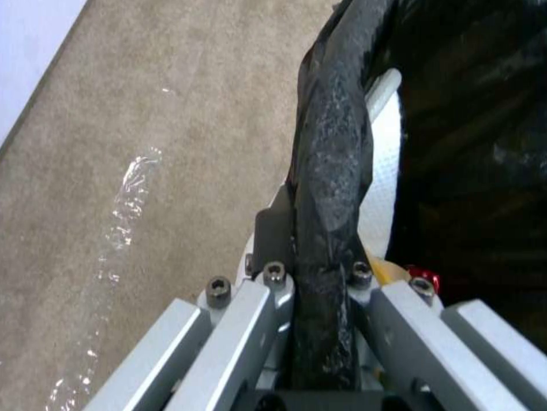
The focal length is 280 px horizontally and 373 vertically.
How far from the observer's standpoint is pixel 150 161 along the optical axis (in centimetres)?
54.1

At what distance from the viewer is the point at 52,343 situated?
0.41 metres

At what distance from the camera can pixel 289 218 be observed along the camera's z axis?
118mm

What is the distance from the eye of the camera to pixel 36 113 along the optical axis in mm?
516

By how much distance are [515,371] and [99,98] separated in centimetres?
66.2

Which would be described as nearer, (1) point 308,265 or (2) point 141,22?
(1) point 308,265

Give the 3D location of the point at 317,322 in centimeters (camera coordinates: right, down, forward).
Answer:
(1.4, 2.8, 9.2)

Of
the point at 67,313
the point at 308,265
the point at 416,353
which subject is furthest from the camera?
the point at 67,313

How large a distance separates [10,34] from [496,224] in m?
0.66

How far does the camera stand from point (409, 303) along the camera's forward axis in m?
0.08

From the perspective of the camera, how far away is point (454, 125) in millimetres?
176

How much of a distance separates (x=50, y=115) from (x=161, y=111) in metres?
0.20

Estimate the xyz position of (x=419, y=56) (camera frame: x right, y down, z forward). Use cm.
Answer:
(8.5, -6.5, 16.3)

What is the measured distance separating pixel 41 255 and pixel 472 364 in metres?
0.56

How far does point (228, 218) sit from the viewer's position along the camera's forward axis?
1.792 feet

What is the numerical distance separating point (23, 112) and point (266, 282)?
2.017ft

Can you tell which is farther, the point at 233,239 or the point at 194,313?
the point at 233,239

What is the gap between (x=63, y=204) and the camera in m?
0.48

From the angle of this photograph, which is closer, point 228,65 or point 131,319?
point 131,319

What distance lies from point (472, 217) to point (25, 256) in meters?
0.58

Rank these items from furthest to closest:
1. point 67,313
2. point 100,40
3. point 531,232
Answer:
point 100,40, point 67,313, point 531,232

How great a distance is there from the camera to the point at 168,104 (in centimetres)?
59.3

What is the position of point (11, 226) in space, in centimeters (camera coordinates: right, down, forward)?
(-41.8, 2.6, 44.6)
